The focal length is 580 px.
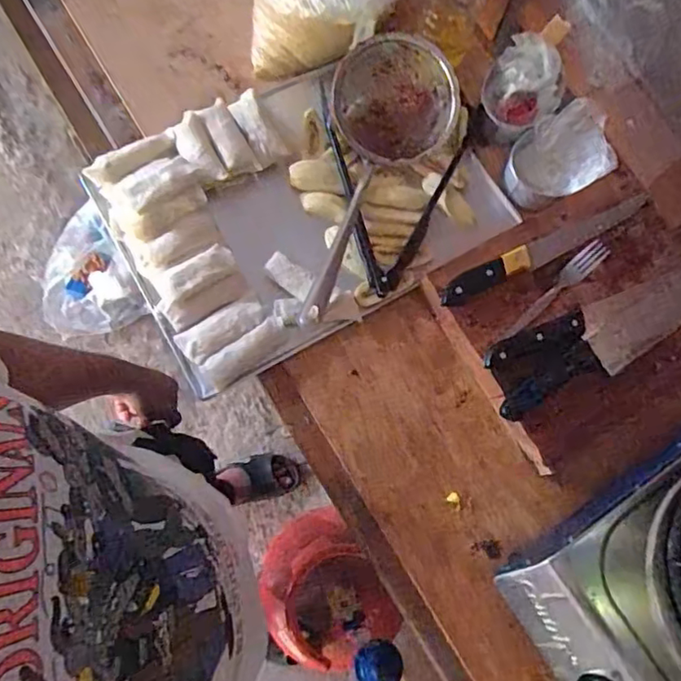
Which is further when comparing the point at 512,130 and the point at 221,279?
the point at 512,130

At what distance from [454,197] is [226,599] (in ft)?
1.763

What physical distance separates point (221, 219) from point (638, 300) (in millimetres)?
496

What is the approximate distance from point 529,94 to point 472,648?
2.185 ft

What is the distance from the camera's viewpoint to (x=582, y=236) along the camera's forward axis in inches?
27.00

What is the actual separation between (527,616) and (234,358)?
404 mm

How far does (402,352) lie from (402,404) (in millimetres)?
62

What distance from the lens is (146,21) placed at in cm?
83.0

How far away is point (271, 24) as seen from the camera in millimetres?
754

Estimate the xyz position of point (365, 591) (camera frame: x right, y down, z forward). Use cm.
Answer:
(4.8, 48.7, 112.5)

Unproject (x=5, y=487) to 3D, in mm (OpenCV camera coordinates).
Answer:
(-162, 71, 281)

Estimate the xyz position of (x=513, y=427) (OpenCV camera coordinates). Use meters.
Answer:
(0.197, 0.099, 0.659)

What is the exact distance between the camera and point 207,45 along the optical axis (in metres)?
0.810

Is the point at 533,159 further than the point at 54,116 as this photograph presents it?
No

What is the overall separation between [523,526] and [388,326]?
270 millimetres

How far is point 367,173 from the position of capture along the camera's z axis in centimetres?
74.0

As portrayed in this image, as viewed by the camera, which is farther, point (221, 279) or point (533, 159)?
point (533, 159)

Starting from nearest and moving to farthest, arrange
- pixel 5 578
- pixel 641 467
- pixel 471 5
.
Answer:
pixel 5 578 → pixel 641 467 → pixel 471 5

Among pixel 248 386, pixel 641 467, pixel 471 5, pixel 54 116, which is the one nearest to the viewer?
pixel 641 467

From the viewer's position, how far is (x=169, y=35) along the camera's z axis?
815mm

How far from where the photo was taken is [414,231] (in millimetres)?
716

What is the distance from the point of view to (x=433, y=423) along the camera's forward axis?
675 millimetres

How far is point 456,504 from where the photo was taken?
0.647m
